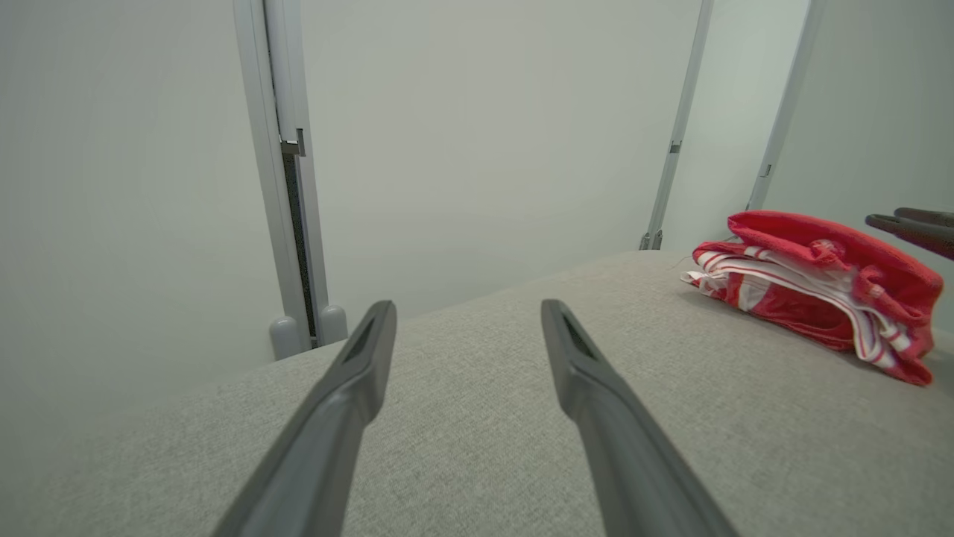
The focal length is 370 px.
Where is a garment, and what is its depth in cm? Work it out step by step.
Position in the image: (812, 284)
Endpoints: (804, 335), (850, 228)
Span in pixels = √((850 - 804)² + (335 - 228)²) = 116 px
Physical span ≈ 9.4 cm
Depth = focal length · physical span / span in pixels = 370 · 9.4 / 116 = 30.0 cm
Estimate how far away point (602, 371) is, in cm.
8.0
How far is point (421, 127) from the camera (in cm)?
58.7
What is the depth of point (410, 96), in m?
0.56
